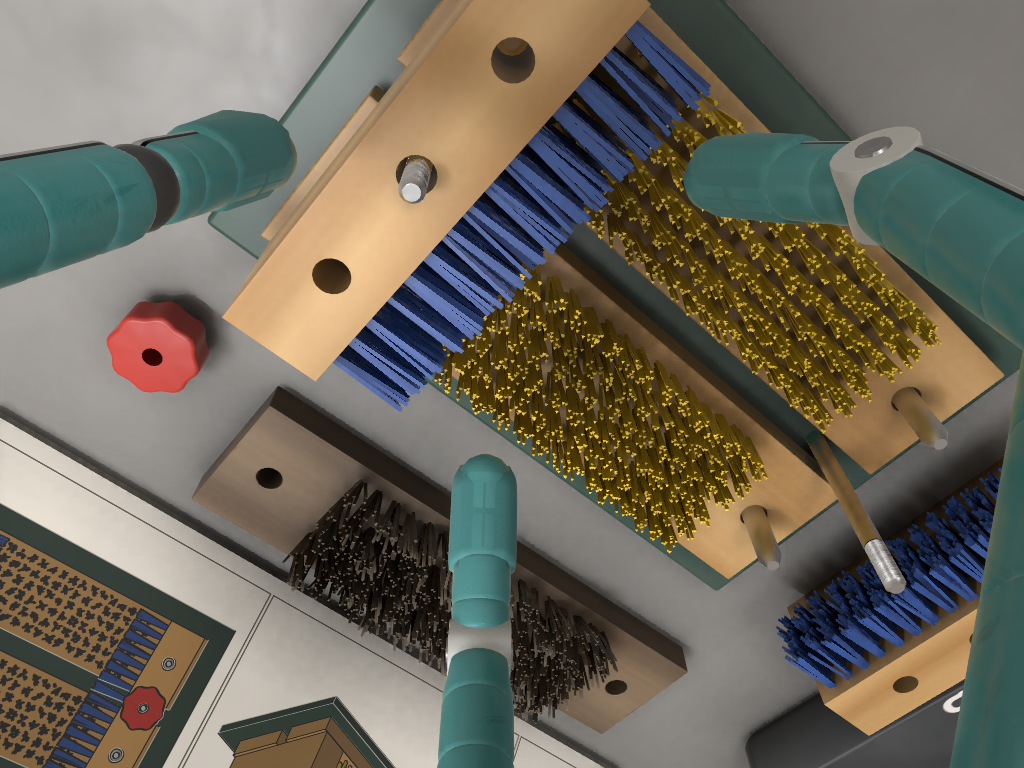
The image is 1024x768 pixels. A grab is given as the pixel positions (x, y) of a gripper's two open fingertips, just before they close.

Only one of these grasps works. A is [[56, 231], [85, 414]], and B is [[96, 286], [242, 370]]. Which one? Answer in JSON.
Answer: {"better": "B", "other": "misses"}

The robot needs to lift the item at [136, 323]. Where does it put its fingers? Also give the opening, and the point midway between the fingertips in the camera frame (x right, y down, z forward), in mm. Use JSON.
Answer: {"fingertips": [[98, 289], [234, 376]], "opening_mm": 52, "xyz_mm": [-117, -17, 292]}

